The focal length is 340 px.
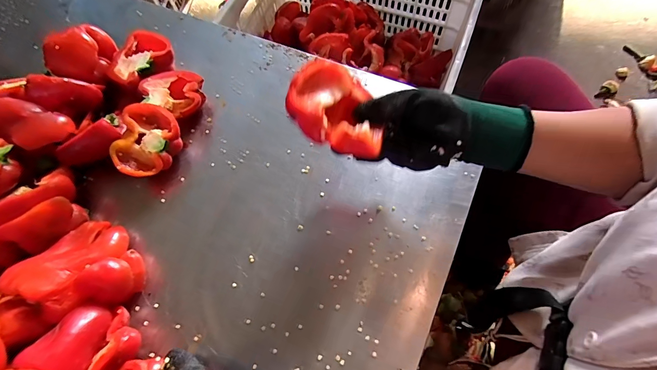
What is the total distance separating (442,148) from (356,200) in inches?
5.50

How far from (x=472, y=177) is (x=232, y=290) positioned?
339mm

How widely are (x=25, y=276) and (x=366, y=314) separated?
14.78 inches

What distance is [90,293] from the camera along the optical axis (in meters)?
0.37

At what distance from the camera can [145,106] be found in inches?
17.94

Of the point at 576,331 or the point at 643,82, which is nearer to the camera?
the point at 576,331

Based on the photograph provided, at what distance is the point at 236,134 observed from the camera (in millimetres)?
493

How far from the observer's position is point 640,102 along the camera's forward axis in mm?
313

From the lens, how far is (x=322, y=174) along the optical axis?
1.504 ft

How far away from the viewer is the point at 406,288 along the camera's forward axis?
397 millimetres

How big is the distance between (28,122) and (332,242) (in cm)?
42.4

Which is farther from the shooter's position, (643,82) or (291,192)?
(643,82)

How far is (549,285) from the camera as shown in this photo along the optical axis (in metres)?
0.35

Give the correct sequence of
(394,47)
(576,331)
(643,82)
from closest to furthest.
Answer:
(576,331) < (394,47) < (643,82)

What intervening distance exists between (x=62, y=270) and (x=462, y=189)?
0.49m

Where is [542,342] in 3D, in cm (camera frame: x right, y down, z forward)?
(20.2, 14.9, 31.6)

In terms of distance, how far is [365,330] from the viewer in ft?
1.26

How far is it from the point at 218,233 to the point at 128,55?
32.4cm

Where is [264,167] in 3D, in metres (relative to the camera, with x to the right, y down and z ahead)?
(-0.089, -0.025, 0.470)

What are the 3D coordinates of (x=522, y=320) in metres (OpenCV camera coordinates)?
(0.198, 0.138, 0.342)

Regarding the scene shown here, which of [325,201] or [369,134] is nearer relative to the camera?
[369,134]

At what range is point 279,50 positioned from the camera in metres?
0.55

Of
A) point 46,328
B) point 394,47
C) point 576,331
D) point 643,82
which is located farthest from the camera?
point 643,82
